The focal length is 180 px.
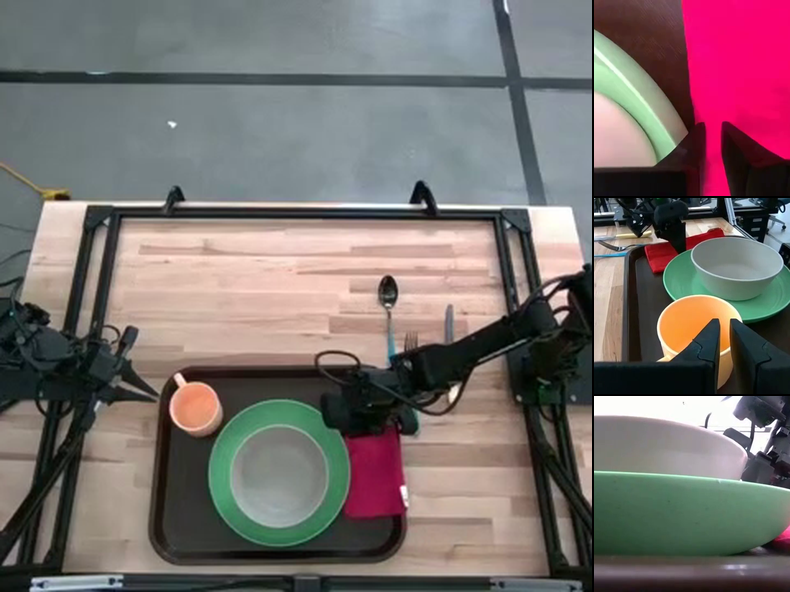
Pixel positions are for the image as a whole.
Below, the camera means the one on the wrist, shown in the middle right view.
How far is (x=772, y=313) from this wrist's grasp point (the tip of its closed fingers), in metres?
0.183

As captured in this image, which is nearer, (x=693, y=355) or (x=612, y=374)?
(x=612, y=374)

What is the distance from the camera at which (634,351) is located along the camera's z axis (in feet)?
0.851

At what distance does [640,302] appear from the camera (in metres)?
0.352

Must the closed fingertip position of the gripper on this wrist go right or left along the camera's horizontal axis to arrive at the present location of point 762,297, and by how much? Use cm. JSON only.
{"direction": "right", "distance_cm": 11.5}

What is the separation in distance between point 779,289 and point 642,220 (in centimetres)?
32.4

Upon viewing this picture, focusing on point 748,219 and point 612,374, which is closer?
point 612,374

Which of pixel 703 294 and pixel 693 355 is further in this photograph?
pixel 703 294

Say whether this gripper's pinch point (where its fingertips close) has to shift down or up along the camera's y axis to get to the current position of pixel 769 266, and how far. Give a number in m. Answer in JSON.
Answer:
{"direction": "up", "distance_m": 0.081}

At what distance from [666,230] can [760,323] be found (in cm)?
28.3

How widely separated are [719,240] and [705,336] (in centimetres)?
34.2

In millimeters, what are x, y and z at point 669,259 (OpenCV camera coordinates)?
(-55, -94, 463)

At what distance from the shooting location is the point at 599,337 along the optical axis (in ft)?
0.962

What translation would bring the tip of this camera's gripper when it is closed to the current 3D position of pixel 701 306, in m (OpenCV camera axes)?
(-0.010, -0.008, 0.109)

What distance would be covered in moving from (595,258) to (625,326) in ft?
0.998

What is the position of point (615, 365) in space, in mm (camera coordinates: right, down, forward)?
(-15, 14, 36)

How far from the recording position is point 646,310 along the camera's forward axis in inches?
13.16

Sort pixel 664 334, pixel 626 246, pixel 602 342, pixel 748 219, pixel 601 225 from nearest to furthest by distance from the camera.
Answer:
pixel 664 334 → pixel 602 342 → pixel 626 246 → pixel 601 225 → pixel 748 219

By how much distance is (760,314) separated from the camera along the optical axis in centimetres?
29.8

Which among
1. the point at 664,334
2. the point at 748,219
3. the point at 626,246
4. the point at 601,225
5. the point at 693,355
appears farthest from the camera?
the point at 748,219

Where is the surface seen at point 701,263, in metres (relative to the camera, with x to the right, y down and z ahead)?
(0.020, -0.069, 0.372)

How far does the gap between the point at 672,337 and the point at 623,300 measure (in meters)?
0.162

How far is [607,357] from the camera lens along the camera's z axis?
264 millimetres

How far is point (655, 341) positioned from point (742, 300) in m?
0.170

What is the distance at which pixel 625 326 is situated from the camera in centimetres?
28.2

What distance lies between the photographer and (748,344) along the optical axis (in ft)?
0.232

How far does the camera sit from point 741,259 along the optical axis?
401 millimetres
